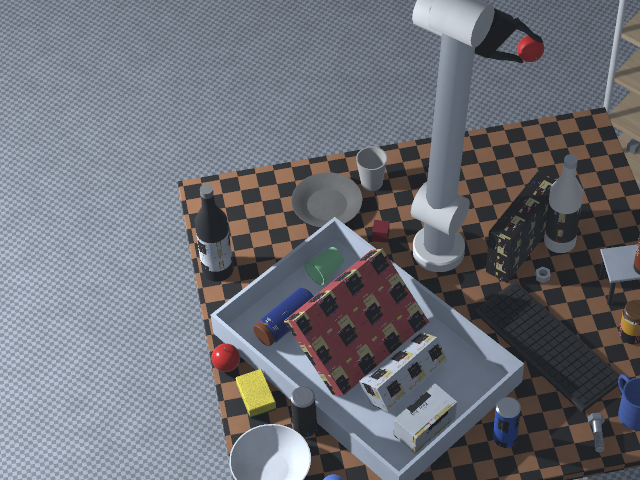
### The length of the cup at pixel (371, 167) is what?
~0.11 m

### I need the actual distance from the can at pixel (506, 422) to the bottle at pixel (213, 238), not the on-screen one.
~0.80 m

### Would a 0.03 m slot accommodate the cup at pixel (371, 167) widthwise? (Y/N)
N

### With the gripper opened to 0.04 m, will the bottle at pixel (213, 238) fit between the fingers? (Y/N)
N

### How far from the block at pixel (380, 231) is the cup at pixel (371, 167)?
~0.21 m

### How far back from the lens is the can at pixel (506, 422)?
~3.43 m

